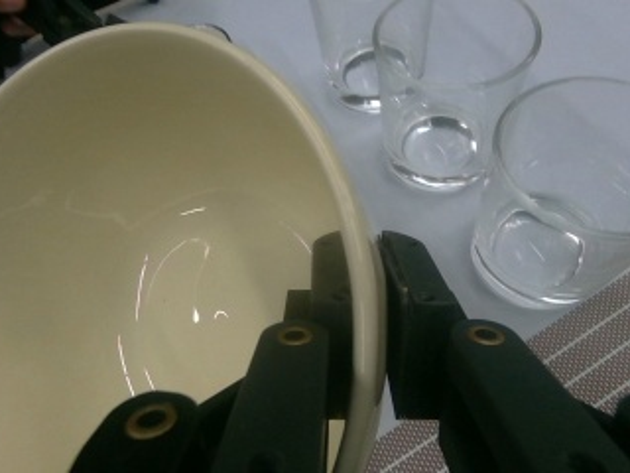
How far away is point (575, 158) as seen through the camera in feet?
0.66

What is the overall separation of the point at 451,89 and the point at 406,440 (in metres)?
0.15

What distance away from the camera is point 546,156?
20.7 cm

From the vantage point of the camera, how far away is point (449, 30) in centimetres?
24.5

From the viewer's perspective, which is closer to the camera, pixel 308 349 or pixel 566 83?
pixel 308 349

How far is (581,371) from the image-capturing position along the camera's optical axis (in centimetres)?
19.2

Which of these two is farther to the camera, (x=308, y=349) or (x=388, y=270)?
(x=388, y=270)

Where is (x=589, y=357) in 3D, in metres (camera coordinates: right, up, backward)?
(0.127, -0.056, -0.194)

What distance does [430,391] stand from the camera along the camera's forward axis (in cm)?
7.6

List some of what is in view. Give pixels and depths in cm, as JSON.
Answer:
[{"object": "cream bowl", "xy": [105, 286], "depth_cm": 17.5}]

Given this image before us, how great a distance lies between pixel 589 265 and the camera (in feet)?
0.51

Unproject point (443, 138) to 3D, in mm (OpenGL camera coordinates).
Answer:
(63, 48, -208)

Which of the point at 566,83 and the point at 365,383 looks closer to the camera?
the point at 365,383

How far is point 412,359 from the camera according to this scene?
75 millimetres

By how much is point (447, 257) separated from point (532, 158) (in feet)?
0.21

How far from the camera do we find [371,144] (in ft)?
0.89

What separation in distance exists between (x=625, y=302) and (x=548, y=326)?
39 millimetres

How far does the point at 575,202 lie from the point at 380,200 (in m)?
0.10
